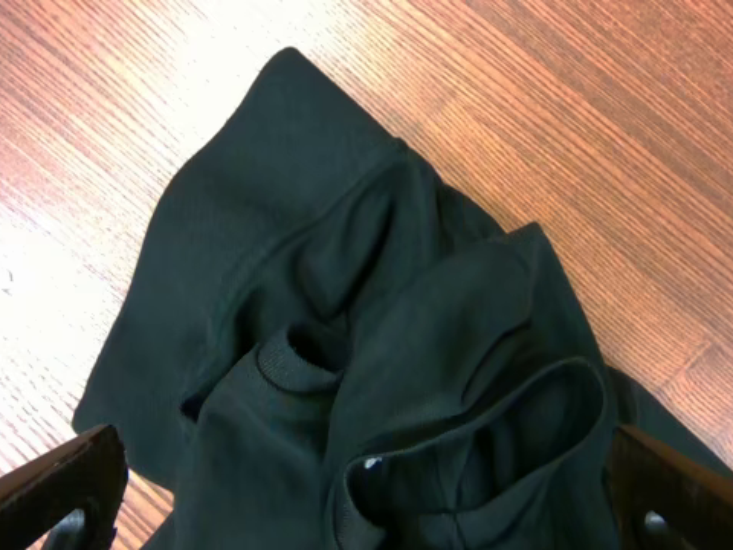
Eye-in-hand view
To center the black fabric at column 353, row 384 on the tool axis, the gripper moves 0.5 cm to the left and 5.3 cm down.
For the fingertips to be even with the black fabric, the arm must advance 8.8 cm.
